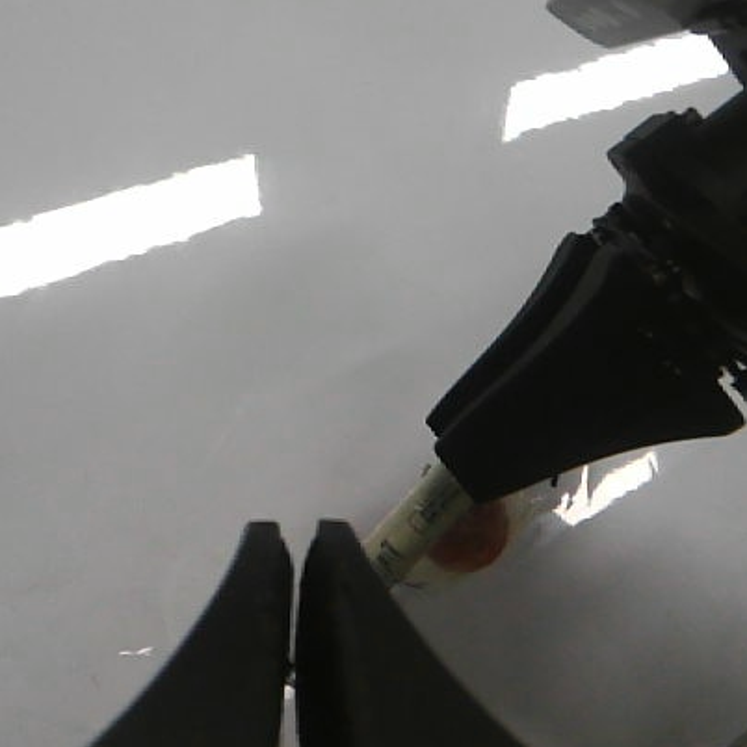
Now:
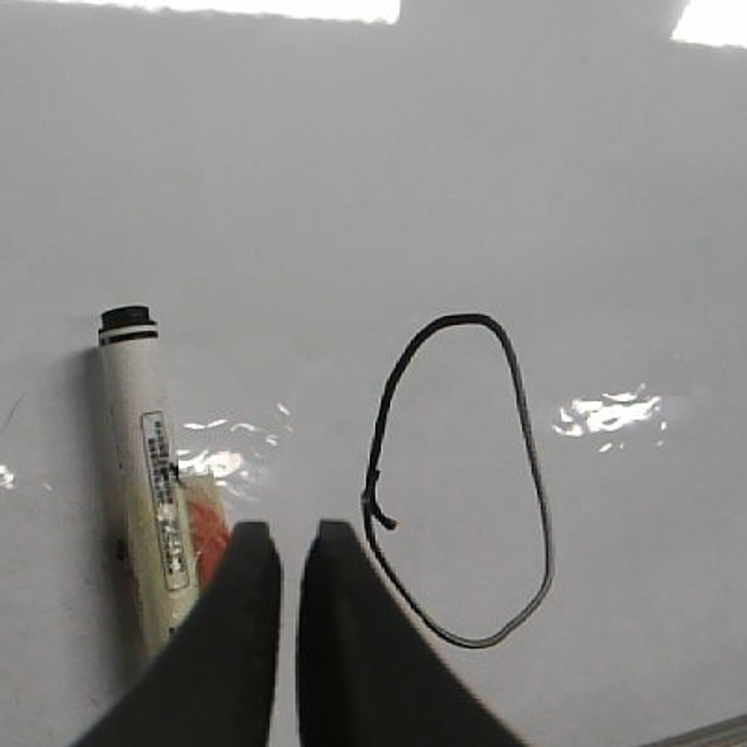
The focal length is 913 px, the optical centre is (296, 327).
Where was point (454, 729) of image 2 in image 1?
on the gripper
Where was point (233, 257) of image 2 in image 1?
[59, 491]
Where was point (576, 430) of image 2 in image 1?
hidden
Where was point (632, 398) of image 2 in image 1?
hidden
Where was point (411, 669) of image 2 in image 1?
on the gripper
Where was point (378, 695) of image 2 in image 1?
on the gripper
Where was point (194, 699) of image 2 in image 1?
on the gripper
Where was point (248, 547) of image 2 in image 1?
on the gripper
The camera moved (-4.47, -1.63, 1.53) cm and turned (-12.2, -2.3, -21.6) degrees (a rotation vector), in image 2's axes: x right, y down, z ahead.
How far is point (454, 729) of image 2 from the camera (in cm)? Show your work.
Match in image 1: it moves with the camera, so can't triangulate
Depth ≈ 7.2 cm
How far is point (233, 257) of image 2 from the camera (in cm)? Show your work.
Match in image 1: (59, 491)
Lens distortion: small
With the camera's turn undone = (59, 491) rotated by (12.2, 2.3, 21.6) degrees = (91, 209)
Parallax in x = 91 − 233 = -142 px
Pixels from centre = 91 − 296 = -205 px
Depth = (focal length × move right − pixels from centre × move ahead) ÷ parallax = (913 × (-4.47) − (-205) × 1.53) ÷ (-142) = (-4081.11 − (-313.65)) ÷ (-142) = -3767.46 ÷ (-142) = 26.5 cm
